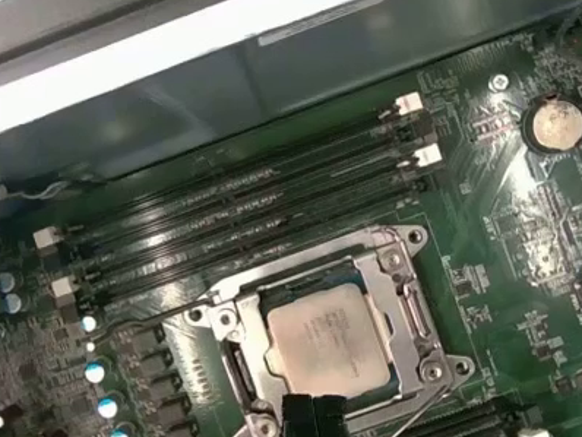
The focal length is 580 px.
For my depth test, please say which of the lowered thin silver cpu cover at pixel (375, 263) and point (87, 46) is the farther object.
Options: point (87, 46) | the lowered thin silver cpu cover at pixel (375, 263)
the lowered thin silver cpu cover at pixel (375, 263)
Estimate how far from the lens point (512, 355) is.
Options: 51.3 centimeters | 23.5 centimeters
23.5 centimeters
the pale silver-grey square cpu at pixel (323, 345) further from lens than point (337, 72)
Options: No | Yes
Yes
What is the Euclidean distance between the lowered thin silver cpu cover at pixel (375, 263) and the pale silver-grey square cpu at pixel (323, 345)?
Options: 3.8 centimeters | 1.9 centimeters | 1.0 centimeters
3.8 centimeters
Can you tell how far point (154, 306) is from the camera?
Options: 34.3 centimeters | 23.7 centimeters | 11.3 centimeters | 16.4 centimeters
23.7 centimeters
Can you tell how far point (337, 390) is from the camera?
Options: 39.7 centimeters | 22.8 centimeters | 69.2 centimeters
22.8 centimeters
